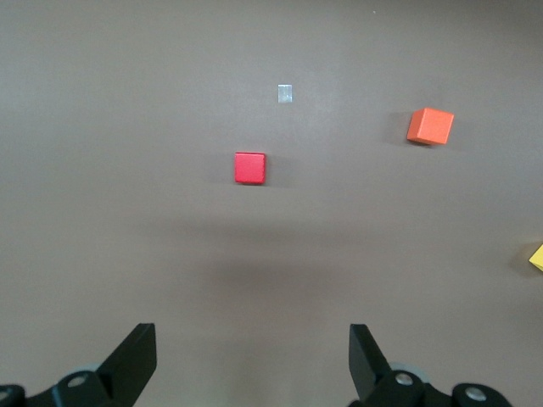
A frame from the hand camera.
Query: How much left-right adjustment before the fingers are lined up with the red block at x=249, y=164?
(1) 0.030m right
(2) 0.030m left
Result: 2
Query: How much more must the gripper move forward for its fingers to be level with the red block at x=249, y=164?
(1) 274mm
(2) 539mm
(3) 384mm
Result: 3
